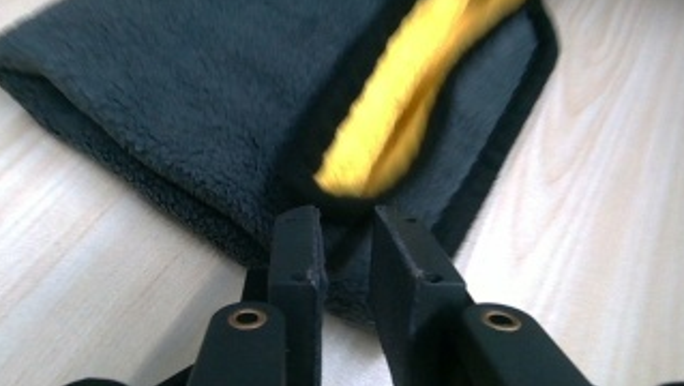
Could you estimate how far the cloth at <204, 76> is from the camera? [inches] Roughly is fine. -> 6 in
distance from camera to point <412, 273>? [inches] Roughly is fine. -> 3 in
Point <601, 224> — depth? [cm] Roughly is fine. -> 19 cm
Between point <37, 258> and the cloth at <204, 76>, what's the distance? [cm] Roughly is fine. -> 8 cm
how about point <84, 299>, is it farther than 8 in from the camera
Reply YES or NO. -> NO
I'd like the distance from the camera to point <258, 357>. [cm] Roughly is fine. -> 6 cm
